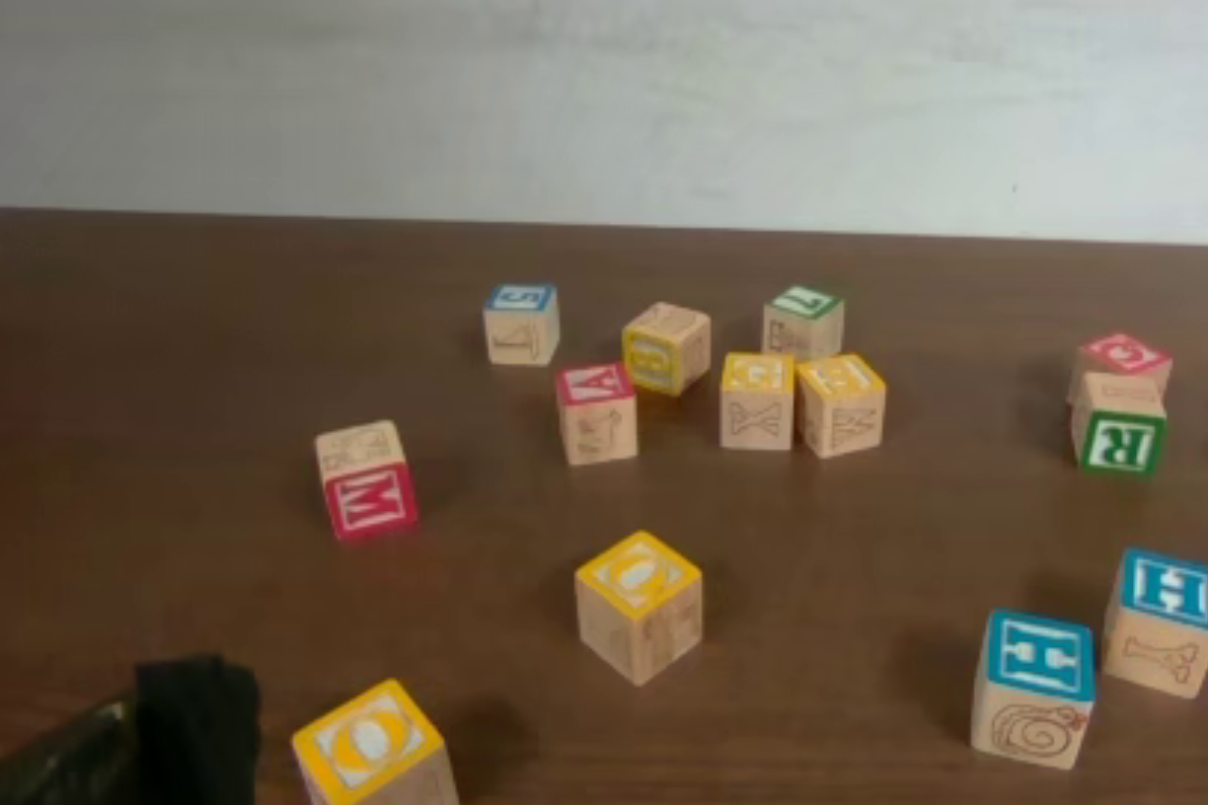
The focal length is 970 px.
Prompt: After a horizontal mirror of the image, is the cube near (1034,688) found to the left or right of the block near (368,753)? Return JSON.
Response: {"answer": "left"}

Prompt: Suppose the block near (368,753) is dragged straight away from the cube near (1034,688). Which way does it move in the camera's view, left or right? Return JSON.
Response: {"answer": "left"}

